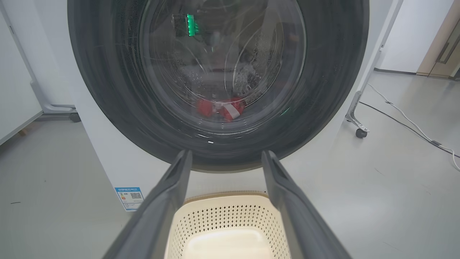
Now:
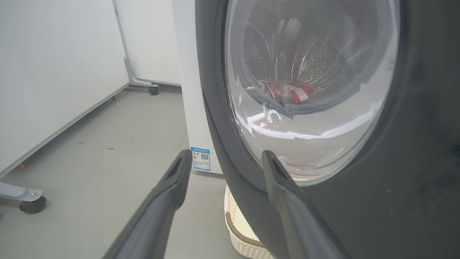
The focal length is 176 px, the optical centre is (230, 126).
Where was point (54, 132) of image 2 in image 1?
out of view
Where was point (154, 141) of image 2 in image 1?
[76, 182]
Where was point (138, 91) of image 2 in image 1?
[56, 119]
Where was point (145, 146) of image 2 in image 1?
[63, 191]
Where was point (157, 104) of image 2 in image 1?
[81, 134]
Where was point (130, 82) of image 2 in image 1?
[44, 110]
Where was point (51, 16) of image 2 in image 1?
out of view
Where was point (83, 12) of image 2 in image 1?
out of view
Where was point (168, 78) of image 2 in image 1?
hidden
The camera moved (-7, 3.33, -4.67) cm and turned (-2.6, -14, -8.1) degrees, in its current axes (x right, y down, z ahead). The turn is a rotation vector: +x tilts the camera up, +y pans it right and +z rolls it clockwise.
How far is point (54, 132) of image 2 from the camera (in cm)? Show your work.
Same point in image 1: out of view, so can't triangulate
Estimated depth ≈ 68.3 cm
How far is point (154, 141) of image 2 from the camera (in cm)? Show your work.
Same point in image 1: (76, 182)
Lens distortion: too large to triangulate
Estimated depth ≈ 75.1 cm
